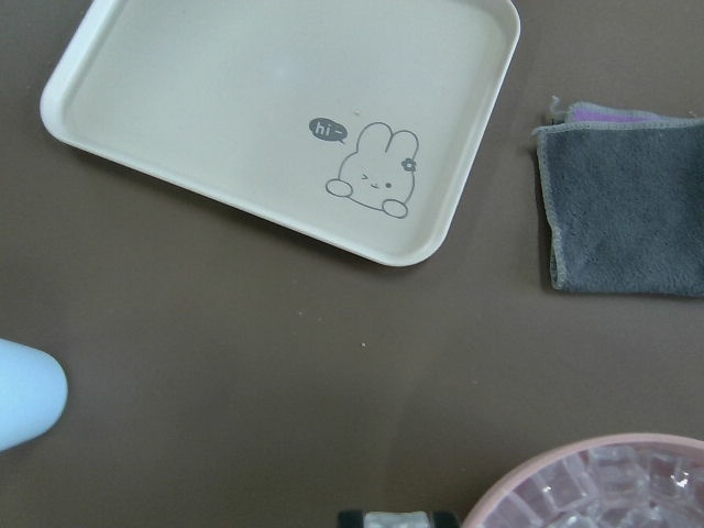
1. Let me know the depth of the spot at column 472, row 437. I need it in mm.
319mm
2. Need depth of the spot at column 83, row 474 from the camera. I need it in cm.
32.4cm
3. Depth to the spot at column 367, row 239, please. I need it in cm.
34.7cm
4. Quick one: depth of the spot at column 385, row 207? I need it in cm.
35.1cm
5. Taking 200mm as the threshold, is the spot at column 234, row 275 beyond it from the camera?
yes
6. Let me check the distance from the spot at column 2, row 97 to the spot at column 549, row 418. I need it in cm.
45.5cm
